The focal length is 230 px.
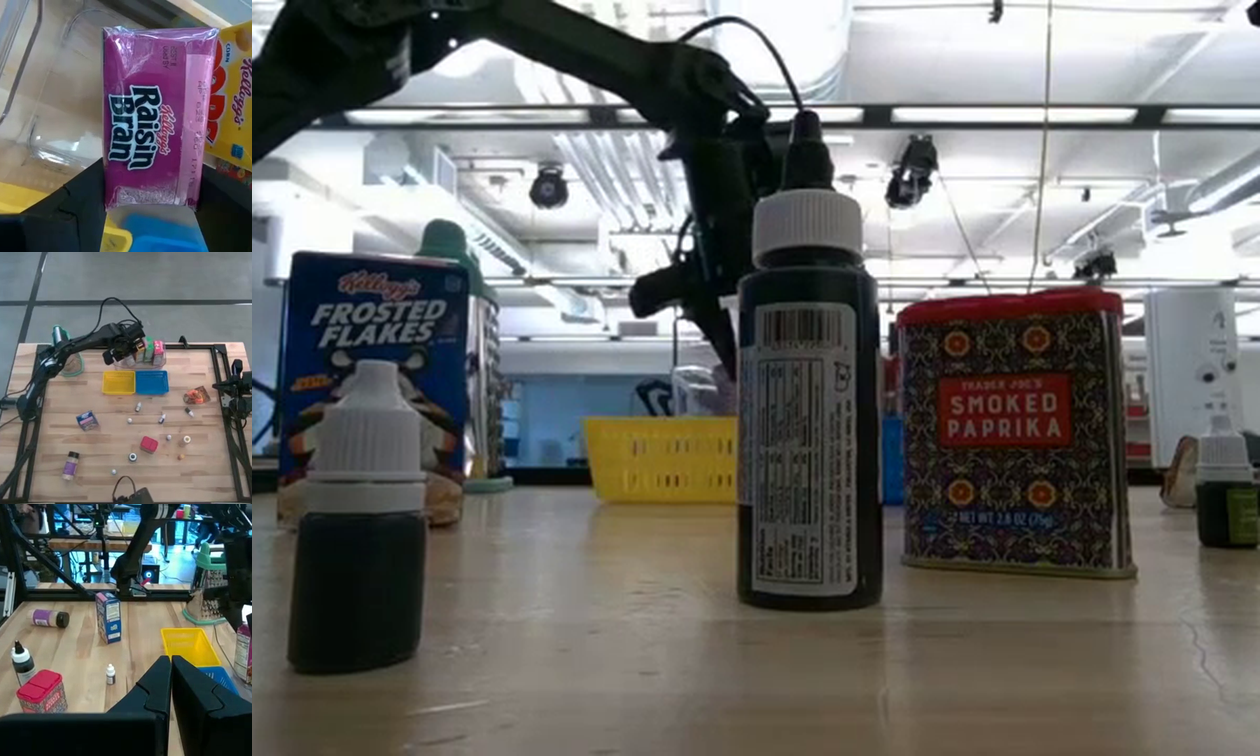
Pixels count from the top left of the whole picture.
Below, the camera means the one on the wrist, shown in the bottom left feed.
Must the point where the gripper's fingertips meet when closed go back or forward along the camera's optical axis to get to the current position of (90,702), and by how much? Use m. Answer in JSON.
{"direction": "forward", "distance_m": 0.351}

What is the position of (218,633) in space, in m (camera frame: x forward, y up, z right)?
(0.670, -0.010, 0.285)

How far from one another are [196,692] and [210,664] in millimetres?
464

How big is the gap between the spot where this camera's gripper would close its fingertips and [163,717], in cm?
5.3

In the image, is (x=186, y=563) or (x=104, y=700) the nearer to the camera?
(x=104, y=700)

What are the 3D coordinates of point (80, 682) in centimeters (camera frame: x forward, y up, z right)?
(50.6, -11.3, -9.5)

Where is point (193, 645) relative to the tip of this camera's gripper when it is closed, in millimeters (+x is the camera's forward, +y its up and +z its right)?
(484, -24, 155)

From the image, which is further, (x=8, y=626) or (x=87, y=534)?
(x=87, y=534)

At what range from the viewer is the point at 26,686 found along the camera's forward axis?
390mm

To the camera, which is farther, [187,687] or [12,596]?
[12,596]

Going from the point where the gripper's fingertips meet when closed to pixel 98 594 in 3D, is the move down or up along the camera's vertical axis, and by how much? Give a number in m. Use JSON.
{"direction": "up", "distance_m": 0.110}

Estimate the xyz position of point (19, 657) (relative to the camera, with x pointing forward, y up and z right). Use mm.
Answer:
(438, -50, -191)

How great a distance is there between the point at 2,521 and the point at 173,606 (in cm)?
59.6

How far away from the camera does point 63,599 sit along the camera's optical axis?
851mm

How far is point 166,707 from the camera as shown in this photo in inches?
2.39

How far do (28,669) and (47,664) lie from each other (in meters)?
0.106

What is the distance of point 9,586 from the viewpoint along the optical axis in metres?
0.782

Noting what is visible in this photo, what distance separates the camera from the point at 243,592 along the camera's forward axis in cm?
39.8

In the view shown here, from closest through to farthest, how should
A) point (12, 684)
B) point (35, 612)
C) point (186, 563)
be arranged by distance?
point (12, 684) < point (35, 612) < point (186, 563)

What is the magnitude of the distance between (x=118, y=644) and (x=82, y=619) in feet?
0.580

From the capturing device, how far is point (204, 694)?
0.064 metres

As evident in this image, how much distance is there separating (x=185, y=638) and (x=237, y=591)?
0.688 feet

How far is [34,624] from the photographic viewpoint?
0.712 meters

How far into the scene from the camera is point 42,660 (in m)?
0.571

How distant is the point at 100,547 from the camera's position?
1.691 metres

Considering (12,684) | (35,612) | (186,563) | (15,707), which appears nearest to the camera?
(15,707)

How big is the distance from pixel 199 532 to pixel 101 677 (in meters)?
4.121
